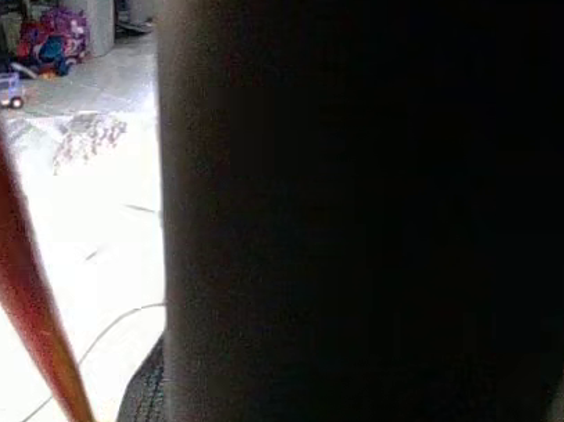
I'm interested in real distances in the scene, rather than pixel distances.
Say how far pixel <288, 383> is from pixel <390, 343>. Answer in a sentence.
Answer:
A straight line from pixel <288, 383> to pixel <390, 343> would be 1.4 centimeters long.
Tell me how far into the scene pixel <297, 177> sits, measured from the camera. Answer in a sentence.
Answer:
Looking through the camera, pixel <297, 177> is about 7.4 centimeters away.
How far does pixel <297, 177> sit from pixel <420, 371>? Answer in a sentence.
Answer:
The direct distance between pixel <420, 371> and pixel <297, 177> works out to 3.0 centimeters.
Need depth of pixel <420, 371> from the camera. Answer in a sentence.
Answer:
Seen from the camera, pixel <420, 371> lies at a depth of 7.6 centimeters.
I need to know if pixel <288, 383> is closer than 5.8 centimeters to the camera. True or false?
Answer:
false
